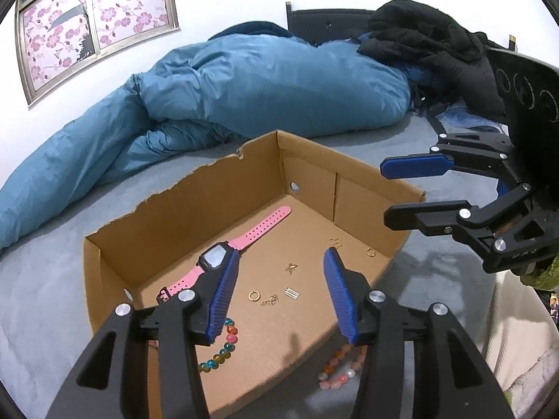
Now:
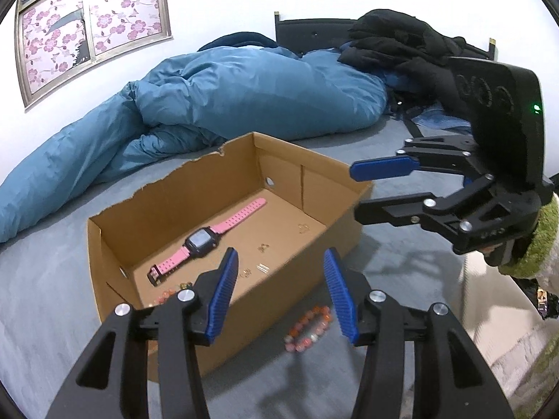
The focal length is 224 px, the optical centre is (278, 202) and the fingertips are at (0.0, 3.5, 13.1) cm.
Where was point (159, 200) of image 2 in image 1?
[166, 211]
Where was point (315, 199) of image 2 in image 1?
[348, 209]
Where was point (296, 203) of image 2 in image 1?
[326, 213]
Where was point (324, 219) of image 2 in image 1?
[358, 233]
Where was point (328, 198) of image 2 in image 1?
[365, 211]
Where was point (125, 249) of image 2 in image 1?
[129, 267]
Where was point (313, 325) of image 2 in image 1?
[349, 359]
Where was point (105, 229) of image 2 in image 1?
[105, 248]
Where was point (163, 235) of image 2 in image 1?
[173, 250]
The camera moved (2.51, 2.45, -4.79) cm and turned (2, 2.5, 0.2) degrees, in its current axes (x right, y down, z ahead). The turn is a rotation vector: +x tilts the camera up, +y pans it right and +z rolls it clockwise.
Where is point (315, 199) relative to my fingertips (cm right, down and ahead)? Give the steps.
In image 1: (348, 209)
Lens distortion: too large to triangulate
Depth by eye ~ 32.8 cm
Right of the camera = (x - centre x) * depth / focal length = (315 - 278) * 32.8 / 224 = 5.4 cm
Down from the camera = (y - centre y) * depth / focal length = (199 - 202) * 32.8 / 224 = -0.4 cm
From the fingertips = (right, down, depth) - fingertips = (5.4, -0.4, 32.8) - (0.0, 3.5, 13.1) = (5.4, -3.9, 19.7) cm
Between the fingers? no
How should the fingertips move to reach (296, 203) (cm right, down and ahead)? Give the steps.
In image 1: (326, 213)
Lens distortion: small
Without the rotation = (326, 213) rotated by (-2, -2.5, -0.2) degrees = (316, 221)
Disparity in x = 316 - 296 = 20 px
Pixels from centre = 316 - 278 = 38 px
Depth = (focal length * move right - pixels from centre * move ahead) / disparity = (224 * 2.51 - 38 * (-4.79)) / 20 = (562.24 - (-182.02)) / 20 = 744.26 / 20 = 37.2 cm
Right of the camera = (x - centre x) * depth / focal length = (296 - 278) * 37.2 / 224 = 3.0 cm
Down from the camera = (y - centre y) * depth / focal length = (203 - 202) * 37.2 / 224 = 0.2 cm
From the fingertips = (right, down, depth) - fingertips = (3.0, 0.2, 37.2) - (0.0, 3.5, 13.1) = (3.0, -3.3, 24.1) cm
Between the fingers? no
